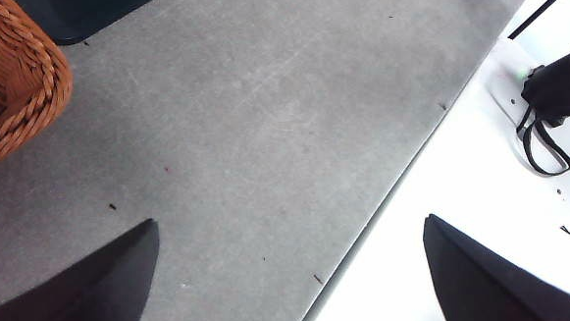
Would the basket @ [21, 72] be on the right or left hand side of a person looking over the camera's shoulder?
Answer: Left.
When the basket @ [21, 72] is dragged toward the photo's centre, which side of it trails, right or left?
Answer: Left.
